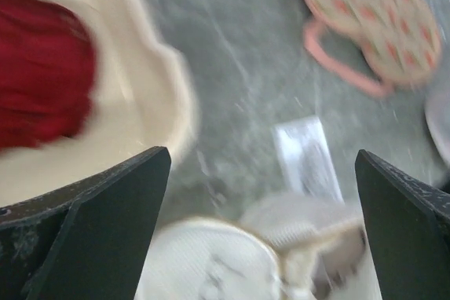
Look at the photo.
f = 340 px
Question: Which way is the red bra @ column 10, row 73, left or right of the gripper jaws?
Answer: left

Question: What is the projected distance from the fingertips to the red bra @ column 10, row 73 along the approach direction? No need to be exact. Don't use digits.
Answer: fifteen centimetres

